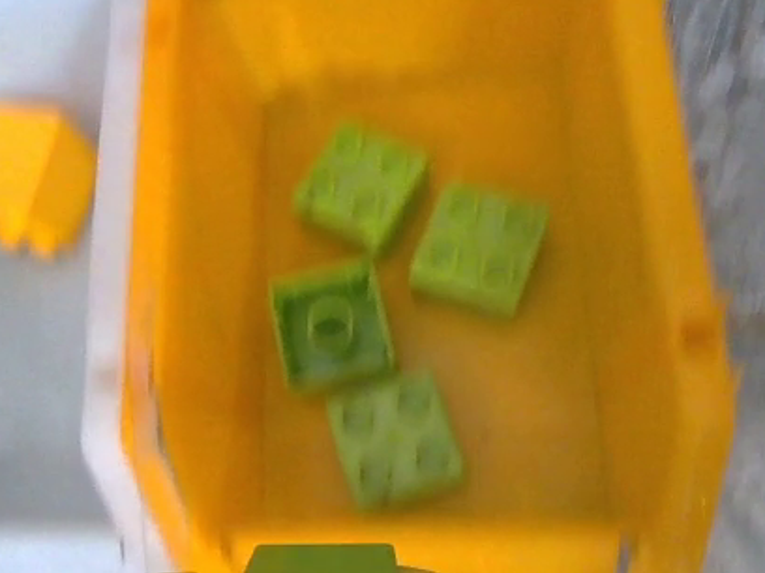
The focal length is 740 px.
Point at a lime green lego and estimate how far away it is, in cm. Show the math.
Position in the image: (477, 253)
Endpoints: (462, 302), (494, 192)
Apparent size = sqrt((494 - 462)**2 + (302 - 192)**2) = 115 px
Physical size ~ 3.3 cm
Depth = focal length * physical size / apparent size = 740 * 3.3 / 115 = 21.2 cm
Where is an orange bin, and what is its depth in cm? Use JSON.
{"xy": [477, 23], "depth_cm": 21.6}
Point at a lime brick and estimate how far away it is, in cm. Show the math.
Position in the image: (398, 450)
Endpoints: (377, 386), (415, 500)
Apparent size = sqrt((415 - 377)**2 + (500 - 386)**2) = 120 px
Physical size ~ 3.2 cm
Depth = focal length * physical size / apparent size = 740 * 3.2 / 120 = 19.7 cm
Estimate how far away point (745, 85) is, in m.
0.223
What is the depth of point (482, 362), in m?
0.219
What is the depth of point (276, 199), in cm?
24.8
